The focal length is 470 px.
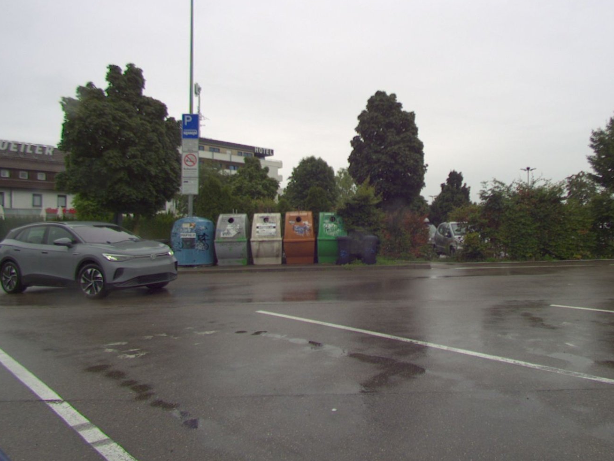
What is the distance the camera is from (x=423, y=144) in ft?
64.0

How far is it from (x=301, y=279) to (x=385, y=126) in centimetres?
954

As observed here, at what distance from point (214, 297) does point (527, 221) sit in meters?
11.0

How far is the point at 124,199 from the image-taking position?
59.0ft

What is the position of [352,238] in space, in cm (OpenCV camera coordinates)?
(151, 26, 1527)

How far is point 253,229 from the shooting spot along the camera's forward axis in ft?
50.8

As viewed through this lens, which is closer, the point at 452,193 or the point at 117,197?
the point at 117,197

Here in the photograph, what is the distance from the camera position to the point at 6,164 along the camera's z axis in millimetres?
58458

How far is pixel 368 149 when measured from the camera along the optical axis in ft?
63.5

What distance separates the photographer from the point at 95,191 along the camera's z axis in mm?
18086

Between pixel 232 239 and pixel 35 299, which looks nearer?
pixel 35 299

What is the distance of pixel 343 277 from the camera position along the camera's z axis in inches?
512

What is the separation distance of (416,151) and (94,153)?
12.3 metres

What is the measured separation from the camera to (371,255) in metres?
14.6

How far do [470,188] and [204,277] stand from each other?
47976 millimetres

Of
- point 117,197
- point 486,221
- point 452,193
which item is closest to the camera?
point 486,221

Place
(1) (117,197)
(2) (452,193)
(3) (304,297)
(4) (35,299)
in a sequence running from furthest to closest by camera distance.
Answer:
(2) (452,193)
(1) (117,197)
(3) (304,297)
(4) (35,299)

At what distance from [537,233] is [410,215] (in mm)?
4735

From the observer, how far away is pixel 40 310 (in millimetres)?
9232

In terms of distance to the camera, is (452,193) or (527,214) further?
(452,193)

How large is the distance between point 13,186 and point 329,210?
172 ft

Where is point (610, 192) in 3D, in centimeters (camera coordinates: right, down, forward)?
(1124, -136, 1628)

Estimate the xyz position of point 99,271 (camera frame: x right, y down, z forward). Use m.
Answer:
(-4.18, 0.81, 10.08)
